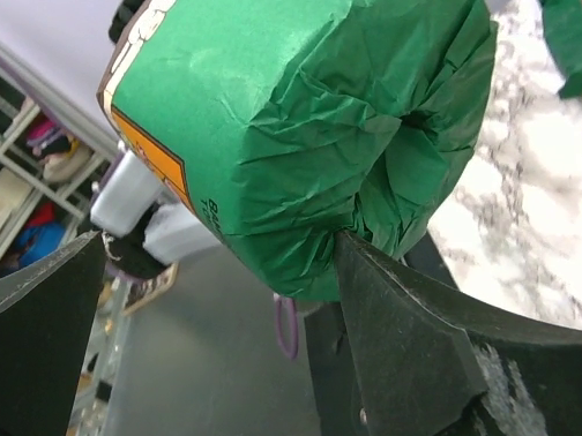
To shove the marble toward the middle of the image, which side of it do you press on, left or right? Right.
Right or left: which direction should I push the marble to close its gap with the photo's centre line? Left.
